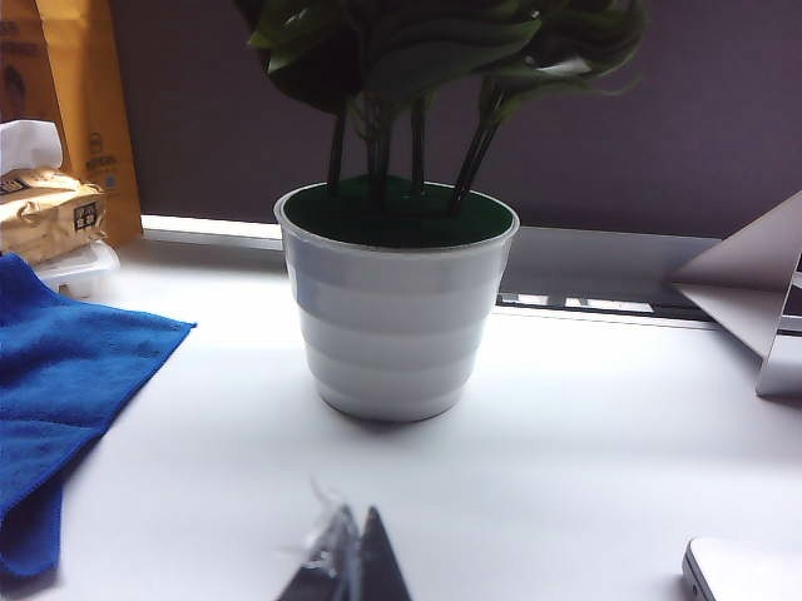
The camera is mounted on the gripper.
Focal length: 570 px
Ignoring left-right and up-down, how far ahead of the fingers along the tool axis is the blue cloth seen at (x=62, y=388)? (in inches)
9.6
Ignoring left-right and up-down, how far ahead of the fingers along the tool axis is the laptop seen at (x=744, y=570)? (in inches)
4.3
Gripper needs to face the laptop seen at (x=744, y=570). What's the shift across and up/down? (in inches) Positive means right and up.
6.5, -6.3
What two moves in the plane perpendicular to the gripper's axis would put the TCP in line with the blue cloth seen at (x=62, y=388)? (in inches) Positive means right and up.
-9.0, -6.3
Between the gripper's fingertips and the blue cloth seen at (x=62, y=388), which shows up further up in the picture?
the blue cloth seen at (x=62, y=388)
